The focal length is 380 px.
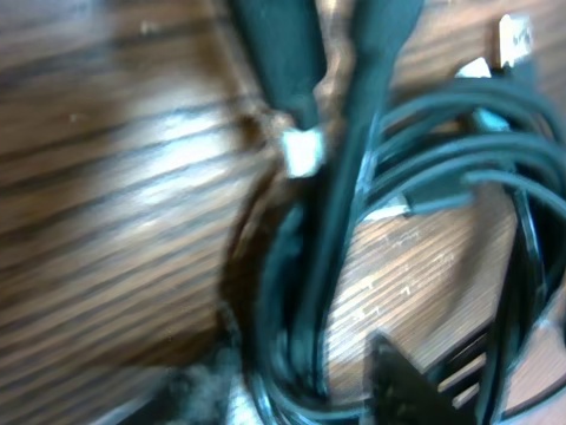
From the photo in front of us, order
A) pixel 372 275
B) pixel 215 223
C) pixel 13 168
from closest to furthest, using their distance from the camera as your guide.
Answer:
pixel 13 168 < pixel 215 223 < pixel 372 275

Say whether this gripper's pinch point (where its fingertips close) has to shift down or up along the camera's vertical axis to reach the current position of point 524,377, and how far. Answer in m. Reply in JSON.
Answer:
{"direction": "down", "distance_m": 0.060}

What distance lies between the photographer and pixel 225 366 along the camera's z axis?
8.5 centimetres

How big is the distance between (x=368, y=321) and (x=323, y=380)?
2.4 centimetres

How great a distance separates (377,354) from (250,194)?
4.4 centimetres

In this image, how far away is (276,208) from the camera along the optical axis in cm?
9.2

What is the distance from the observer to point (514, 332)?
0.420ft

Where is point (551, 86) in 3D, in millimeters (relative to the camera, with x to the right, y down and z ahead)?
(99, -46, 134)

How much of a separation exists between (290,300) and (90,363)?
46 millimetres

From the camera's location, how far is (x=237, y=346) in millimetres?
99

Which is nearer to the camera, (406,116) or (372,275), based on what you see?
(406,116)

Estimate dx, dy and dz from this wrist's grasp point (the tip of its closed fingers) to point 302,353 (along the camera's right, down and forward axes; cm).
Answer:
(0.1, 0.4, 0.7)

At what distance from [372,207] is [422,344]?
81mm

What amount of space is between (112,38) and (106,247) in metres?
0.037

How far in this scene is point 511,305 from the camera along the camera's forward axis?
129 millimetres

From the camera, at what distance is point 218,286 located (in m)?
0.091

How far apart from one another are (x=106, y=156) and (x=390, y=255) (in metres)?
0.084

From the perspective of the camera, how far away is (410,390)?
0.063 m

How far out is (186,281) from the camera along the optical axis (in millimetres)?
86

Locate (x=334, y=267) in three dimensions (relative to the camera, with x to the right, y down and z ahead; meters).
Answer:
(0.012, 0.013, 0.090)

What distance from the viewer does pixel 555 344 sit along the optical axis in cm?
21.9

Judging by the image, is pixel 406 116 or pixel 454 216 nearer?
pixel 406 116

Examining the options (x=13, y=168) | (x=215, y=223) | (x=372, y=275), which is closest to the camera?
(x=13, y=168)

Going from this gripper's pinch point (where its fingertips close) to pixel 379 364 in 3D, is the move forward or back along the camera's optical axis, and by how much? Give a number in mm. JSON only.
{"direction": "back", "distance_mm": 19}

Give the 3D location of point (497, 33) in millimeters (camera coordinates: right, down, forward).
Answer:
(64, -54, 111)

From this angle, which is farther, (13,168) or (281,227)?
(281,227)

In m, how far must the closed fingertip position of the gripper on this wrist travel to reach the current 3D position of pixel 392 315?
0.047
